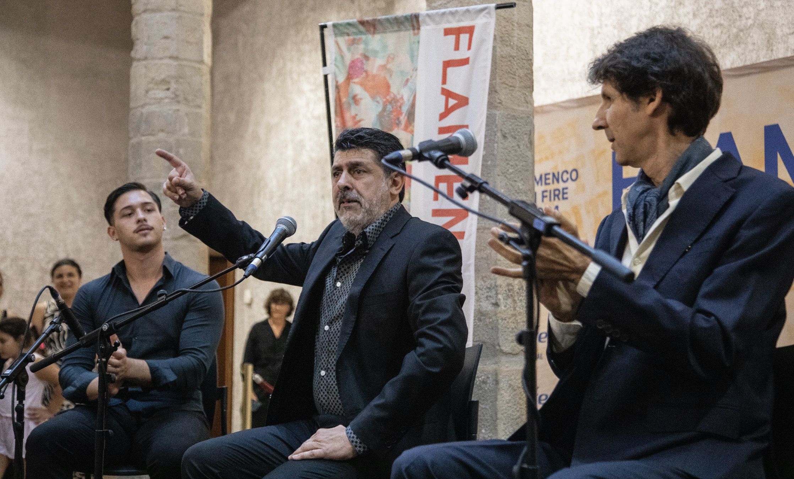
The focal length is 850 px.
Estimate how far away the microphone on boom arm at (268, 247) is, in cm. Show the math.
Edges: (296, 221), (244, 274)
Physical size across the line of sight: about 22.3 cm
Size in pixels = sqrt((296 - 244)^2 + (274 - 221)^2) = 74 px
Distance = focal length * physical size / size in pixels = 850 * 22.3 / 74 = 256.1 cm
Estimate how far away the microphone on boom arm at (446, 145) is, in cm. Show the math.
Edges: (386, 162), (473, 135)
Physical size across the line of sight: about 21.3 cm
Size in pixels = sqrt((473 - 386)^2 + (162 - 135)^2) = 91 px
Distance = focal length * physical size / size in pixels = 850 * 21.3 / 91 = 199.0 cm
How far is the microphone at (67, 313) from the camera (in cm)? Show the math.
Edges: (51, 287), (81, 337)
Physical size across the line of sight: about 19.2 cm
Size in pixels = sqrt((81 - 51)^2 + (337 - 287)^2) = 58 px
Distance = focal length * physical size / size in pixels = 850 * 19.2 / 58 = 281.4 cm
